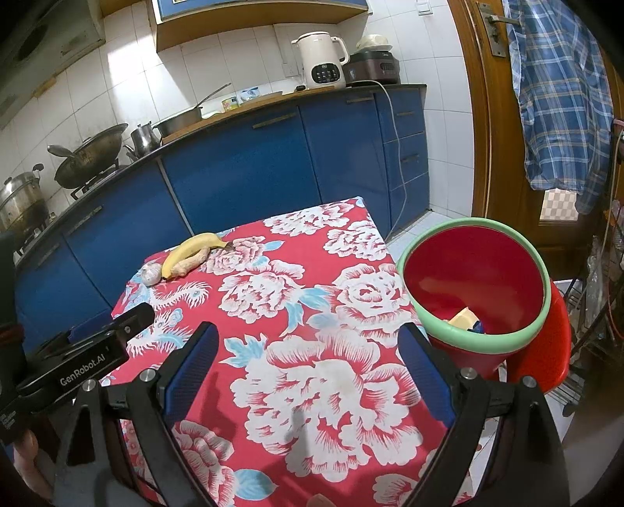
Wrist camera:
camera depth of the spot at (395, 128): 92.8 cm
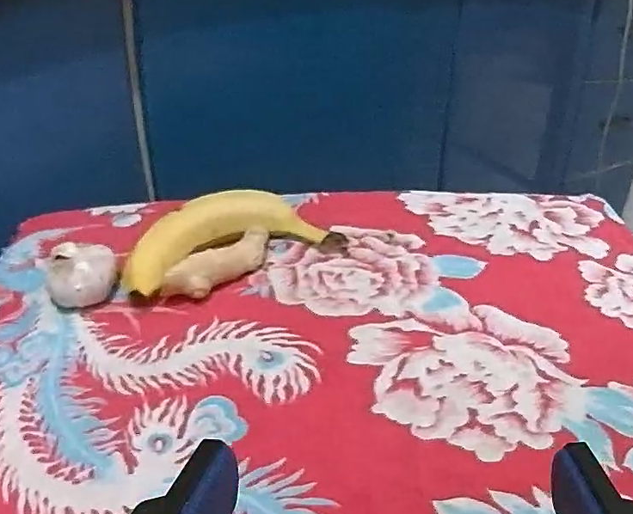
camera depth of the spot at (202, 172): 63.2 cm
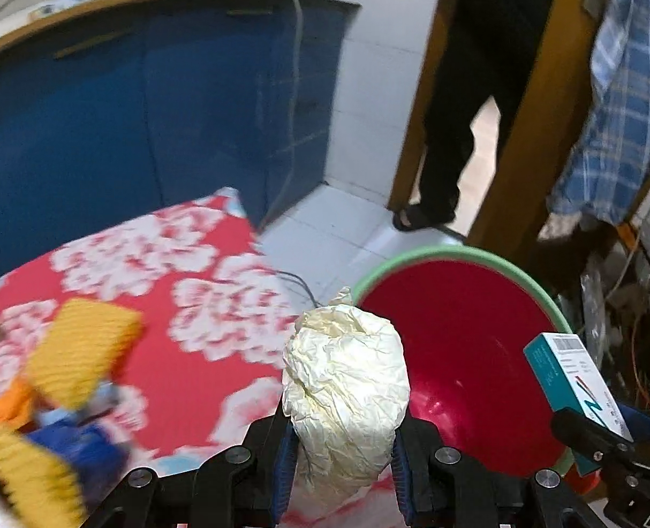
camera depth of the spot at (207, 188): 78.8 cm
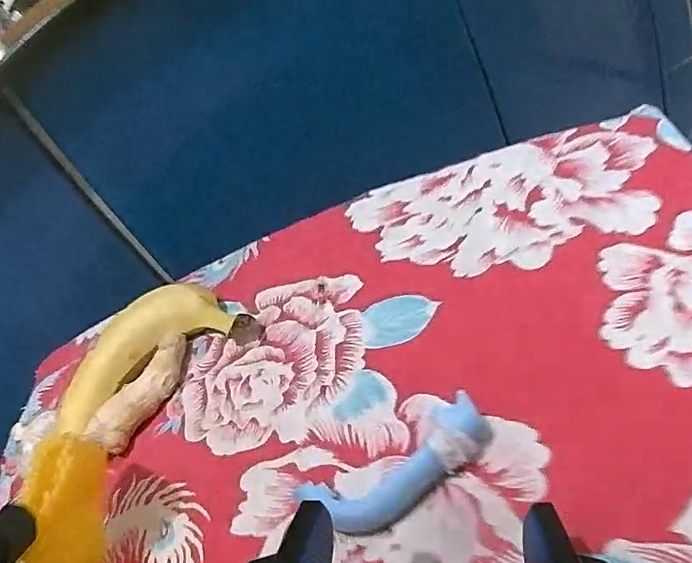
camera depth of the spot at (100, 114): 45.1 cm
